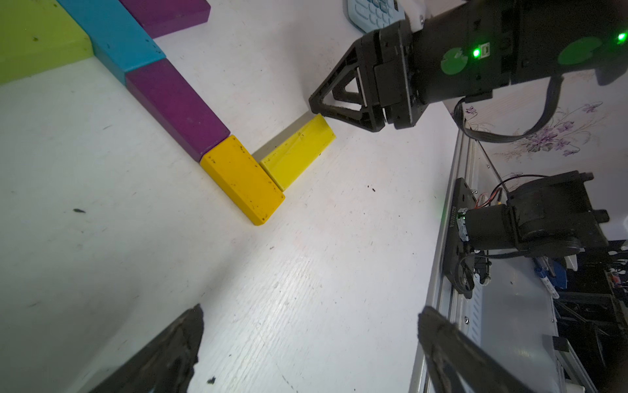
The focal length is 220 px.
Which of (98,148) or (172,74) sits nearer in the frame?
(98,148)

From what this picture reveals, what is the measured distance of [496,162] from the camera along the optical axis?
1.923 ft

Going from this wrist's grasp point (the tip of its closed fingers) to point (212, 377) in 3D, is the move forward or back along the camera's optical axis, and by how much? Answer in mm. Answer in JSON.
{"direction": "forward", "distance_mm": 36}

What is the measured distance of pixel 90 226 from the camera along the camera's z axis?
11.6 cm

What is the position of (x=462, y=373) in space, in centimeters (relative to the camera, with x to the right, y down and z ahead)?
(4.7, 5.2, 6.8)

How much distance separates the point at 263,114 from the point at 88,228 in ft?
0.454

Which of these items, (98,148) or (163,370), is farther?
(98,148)

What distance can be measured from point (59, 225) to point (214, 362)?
108mm

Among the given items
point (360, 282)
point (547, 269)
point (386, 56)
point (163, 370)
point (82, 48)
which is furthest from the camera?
point (547, 269)

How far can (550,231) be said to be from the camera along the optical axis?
273 millimetres

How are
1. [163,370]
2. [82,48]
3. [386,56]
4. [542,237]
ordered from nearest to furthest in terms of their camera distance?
[163,370]
[82,48]
[386,56]
[542,237]

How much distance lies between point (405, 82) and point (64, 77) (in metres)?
0.214

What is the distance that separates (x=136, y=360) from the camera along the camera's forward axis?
0.067 meters

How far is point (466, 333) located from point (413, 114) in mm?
309

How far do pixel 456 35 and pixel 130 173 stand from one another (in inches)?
9.08

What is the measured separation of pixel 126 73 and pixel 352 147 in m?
0.206

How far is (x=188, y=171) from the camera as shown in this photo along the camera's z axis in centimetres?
15.1

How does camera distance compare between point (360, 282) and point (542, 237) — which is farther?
point (542, 237)

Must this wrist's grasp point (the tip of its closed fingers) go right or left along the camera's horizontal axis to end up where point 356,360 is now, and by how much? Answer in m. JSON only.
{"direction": "right", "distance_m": 0.040}

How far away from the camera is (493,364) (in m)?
0.063

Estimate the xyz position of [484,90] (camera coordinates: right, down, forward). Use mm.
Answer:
(128, -71, 162)

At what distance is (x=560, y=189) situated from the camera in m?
0.272

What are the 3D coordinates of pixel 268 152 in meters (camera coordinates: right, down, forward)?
(-0.037, -0.034, 0.192)

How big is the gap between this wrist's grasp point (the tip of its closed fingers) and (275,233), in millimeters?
90

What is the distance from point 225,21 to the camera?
197 millimetres

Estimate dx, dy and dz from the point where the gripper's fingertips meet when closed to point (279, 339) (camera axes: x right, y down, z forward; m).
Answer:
(-0.022, 0.048, 0.065)

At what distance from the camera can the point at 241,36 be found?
203mm
